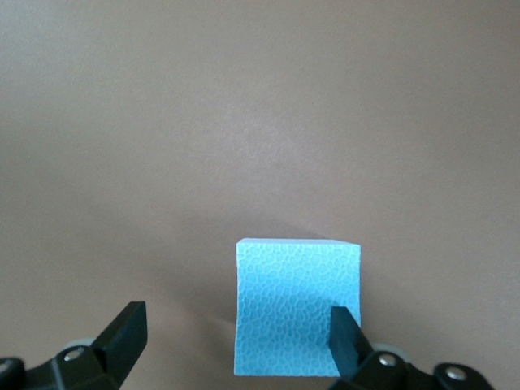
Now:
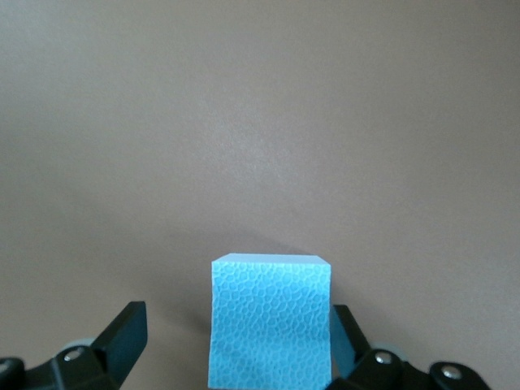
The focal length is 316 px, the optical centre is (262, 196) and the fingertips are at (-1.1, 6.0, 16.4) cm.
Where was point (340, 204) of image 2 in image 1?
[359, 180]
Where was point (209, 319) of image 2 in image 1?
[234, 304]
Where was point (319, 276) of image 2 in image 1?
[349, 257]
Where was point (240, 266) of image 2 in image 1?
[266, 248]
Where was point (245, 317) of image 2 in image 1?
[272, 300]
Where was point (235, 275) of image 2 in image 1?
[261, 256]
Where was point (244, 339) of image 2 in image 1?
[272, 323]
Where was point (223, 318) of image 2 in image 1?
[249, 302]
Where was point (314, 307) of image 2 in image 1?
[344, 289]
